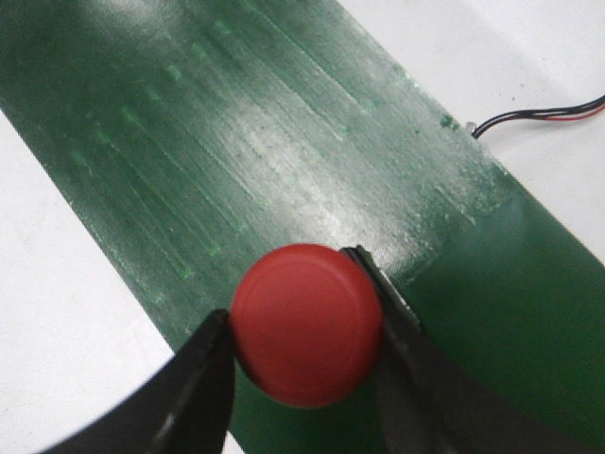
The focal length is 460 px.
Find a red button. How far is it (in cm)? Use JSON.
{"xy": [307, 314], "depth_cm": 10.6}
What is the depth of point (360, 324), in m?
0.104
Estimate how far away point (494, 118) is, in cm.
23.6
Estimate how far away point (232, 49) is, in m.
0.209
